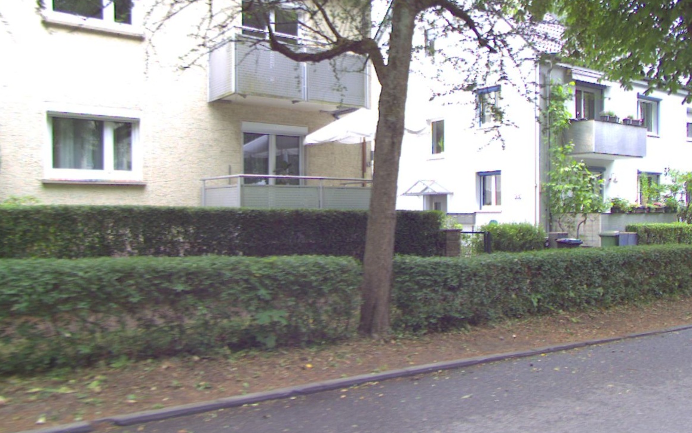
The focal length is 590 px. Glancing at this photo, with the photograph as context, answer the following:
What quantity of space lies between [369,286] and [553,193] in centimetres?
1454

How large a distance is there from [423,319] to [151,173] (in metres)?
7.17

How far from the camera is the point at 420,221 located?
12464 millimetres

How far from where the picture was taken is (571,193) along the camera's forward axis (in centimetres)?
1936

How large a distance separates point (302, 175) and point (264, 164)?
1013mm

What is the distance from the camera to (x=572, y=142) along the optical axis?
20089mm

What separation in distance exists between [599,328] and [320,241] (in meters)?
4.94

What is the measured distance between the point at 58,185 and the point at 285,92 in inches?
192

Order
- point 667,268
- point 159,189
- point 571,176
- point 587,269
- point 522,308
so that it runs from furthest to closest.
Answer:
point 571,176 → point 159,189 → point 667,268 → point 587,269 → point 522,308

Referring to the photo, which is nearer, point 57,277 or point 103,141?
point 57,277

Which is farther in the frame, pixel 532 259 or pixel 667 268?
pixel 667 268

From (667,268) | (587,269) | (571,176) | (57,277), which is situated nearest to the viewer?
(57,277)

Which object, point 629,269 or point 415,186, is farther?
point 415,186

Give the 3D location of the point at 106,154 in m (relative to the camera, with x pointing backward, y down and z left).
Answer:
(-11.65, -1.21, 4.83)

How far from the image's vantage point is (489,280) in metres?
8.08

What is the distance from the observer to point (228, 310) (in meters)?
5.96

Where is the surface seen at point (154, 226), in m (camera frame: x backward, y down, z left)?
(-9.02, 0.14, 2.98)

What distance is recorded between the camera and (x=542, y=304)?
8.89 metres

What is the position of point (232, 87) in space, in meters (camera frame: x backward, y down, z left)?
(-11.70, -2.50, 2.29)

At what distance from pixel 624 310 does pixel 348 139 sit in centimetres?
793

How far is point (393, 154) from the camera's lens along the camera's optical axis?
6.98 meters

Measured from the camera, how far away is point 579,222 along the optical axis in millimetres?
19046

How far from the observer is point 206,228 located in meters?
9.57
